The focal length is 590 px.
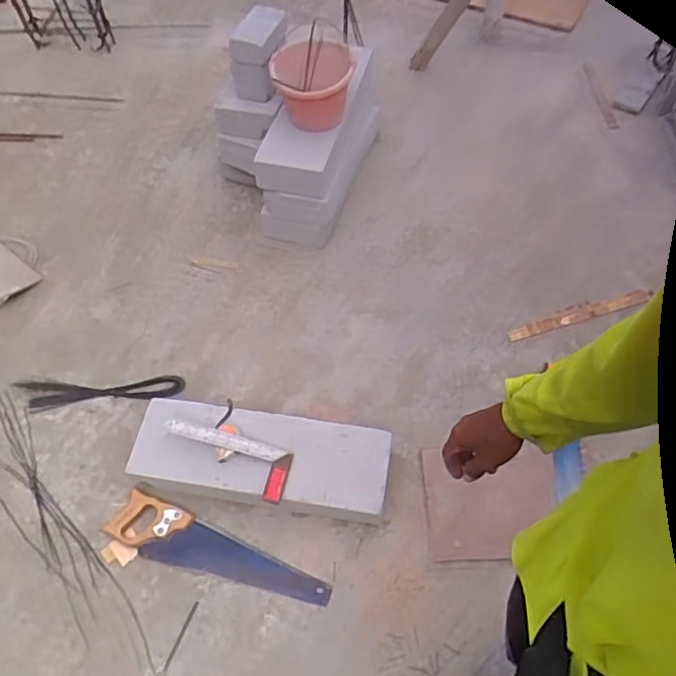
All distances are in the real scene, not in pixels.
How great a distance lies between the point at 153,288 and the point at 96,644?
94.8 cm

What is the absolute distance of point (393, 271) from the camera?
5.582ft

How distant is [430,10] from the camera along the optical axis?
213.8 cm

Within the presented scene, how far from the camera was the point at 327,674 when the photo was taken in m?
1.223

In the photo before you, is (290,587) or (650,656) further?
(290,587)

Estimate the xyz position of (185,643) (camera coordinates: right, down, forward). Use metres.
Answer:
(-0.331, 0.660, 1.271)

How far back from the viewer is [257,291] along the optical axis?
68.27 inches

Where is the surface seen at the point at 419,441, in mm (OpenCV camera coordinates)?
(200, 253, 1439)

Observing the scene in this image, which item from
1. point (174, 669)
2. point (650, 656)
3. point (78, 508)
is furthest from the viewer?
point (78, 508)

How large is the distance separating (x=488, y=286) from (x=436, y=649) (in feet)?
3.086

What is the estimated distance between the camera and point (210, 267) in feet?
5.833

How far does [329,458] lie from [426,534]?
0.921 ft

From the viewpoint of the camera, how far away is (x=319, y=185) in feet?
5.125

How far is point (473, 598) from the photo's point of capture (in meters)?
1.260

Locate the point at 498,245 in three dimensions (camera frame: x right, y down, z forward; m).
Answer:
(0.480, -0.277, 1.750)

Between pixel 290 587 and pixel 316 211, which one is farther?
pixel 316 211

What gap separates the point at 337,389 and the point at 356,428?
0.593 feet

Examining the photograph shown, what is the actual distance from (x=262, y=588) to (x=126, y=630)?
0.310 m

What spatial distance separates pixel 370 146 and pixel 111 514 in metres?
1.245

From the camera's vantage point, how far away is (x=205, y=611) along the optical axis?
1.293 meters

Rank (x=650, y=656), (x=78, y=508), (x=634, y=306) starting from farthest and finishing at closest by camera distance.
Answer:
1. (x=634, y=306)
2. (x=78, y=508)
3. (x=650, y=656)

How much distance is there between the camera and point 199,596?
130.4 cm

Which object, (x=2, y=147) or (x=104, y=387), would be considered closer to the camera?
(x=104, y=387)
